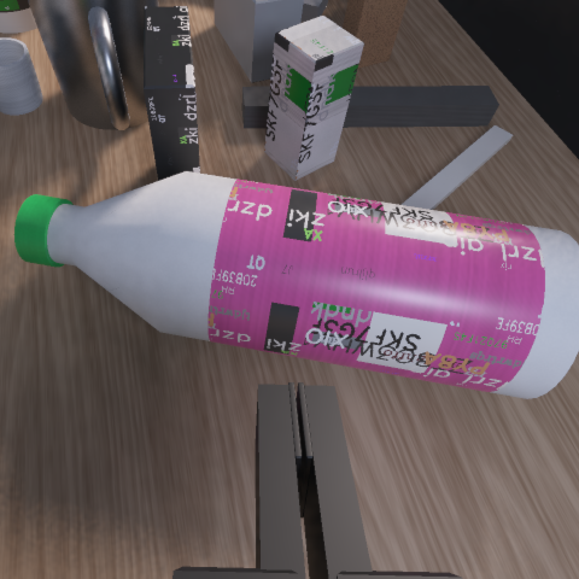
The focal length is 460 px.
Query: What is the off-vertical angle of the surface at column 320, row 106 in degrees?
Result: 0
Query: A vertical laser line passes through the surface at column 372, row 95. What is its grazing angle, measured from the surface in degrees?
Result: 90
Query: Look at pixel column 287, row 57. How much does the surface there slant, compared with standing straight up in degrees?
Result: 0
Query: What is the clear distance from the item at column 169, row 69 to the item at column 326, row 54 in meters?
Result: 0.04
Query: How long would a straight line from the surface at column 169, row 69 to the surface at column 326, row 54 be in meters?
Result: 0.08
